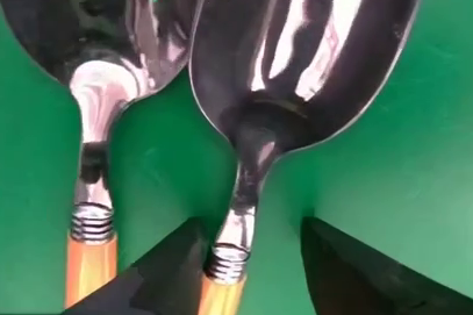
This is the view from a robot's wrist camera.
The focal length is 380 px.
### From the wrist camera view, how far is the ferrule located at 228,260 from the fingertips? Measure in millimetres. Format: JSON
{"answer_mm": 14}

